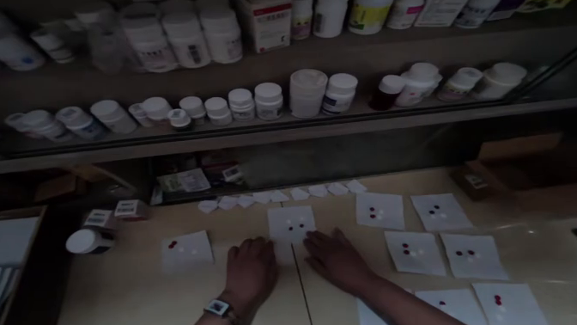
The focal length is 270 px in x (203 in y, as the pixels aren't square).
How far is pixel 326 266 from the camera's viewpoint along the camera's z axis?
1.816ft

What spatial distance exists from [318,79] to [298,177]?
1.251ft

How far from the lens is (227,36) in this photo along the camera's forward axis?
262mm

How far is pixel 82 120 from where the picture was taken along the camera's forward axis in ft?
1.094

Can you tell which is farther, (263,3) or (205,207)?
(205,207)

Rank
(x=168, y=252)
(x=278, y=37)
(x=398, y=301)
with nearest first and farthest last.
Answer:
(x=278, y=37), (x=398, y=301), (x=168, y=252)

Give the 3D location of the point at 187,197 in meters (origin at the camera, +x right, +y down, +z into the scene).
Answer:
(-0.240, 0.109, 0.647)

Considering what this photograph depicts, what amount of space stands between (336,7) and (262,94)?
0.535 ft

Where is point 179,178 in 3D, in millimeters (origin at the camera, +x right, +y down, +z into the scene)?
(-254, 48, 627)

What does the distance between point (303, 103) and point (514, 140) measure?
485 millimetres

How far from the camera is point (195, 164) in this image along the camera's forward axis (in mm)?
652

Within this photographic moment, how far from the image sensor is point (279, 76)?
0.354 metres

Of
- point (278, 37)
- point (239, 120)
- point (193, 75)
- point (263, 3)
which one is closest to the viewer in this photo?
point (263, 3)

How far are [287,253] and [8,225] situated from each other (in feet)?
1.807

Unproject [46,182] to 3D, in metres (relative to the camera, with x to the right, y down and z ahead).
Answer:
(-0.559, 0.063, 0.600)

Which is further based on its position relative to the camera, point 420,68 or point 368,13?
point 420,68

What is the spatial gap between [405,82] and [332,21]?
149mm

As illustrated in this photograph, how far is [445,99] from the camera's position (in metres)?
0.436

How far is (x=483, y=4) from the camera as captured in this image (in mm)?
317

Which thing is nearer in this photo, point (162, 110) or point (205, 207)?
point (162, 110)

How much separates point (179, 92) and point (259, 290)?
0.447m

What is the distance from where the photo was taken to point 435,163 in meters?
0.693

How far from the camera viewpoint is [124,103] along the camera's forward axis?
13.83 inches
